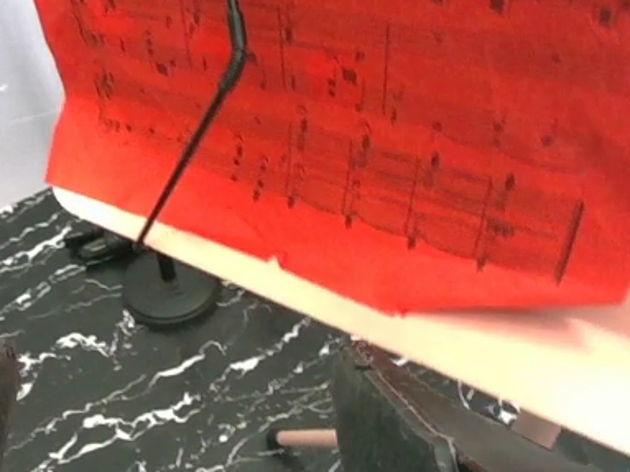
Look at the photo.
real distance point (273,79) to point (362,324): 80 mm
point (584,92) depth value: 175 mm
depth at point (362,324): 224 mm
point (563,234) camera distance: 195 mm
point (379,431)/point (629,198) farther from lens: Point (629,198)
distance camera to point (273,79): 218 mm
